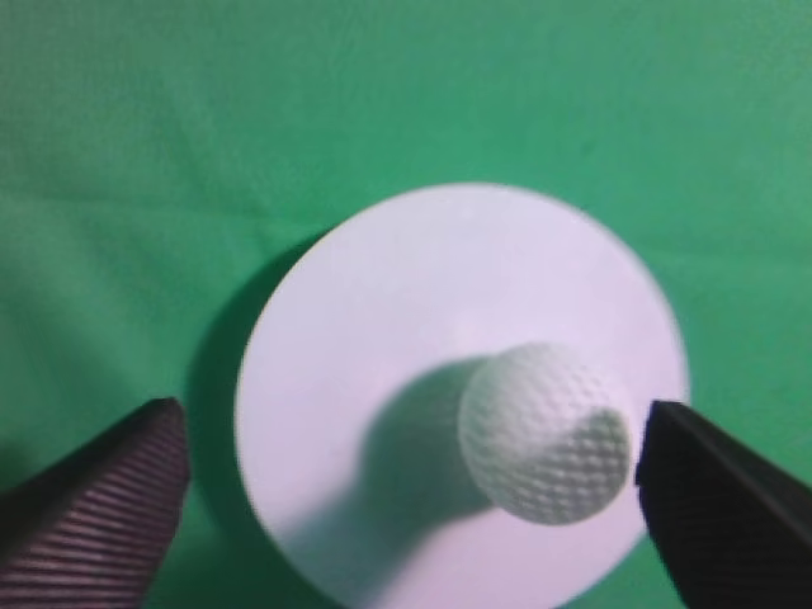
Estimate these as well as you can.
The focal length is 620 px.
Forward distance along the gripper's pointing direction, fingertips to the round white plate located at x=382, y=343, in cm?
Approx. 5.3 centimetres.
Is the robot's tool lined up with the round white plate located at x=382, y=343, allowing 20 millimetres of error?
yep
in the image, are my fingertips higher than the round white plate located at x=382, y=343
Nope.
